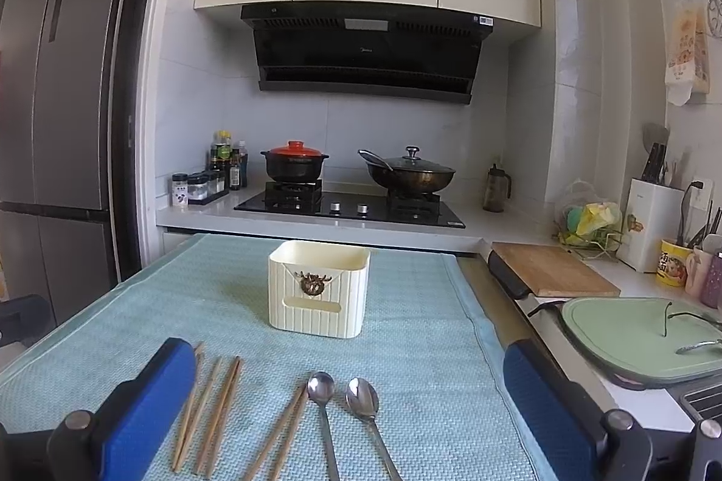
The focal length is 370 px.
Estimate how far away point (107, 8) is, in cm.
88.3
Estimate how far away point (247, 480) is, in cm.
30.2
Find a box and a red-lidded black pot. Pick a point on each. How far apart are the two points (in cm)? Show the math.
Box: at (318, 281), depth ≈ 57.9 cm
Red-lidded black pot: at (294, 161), depth ≈ 126.4 cm
Offset in the image plane ≈ 34.4 cm
Depth offset = 126.4 − 57.9 = 68.5 cm
Distance = √(offset in the image plane² + depth offset²) = √(34.4² + 68.5²) = 76.7 cm
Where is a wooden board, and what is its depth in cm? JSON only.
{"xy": [551, 270], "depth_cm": 72.8}
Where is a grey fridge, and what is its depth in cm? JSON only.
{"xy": [55, 45], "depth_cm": 92.9}
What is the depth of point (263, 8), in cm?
110.8
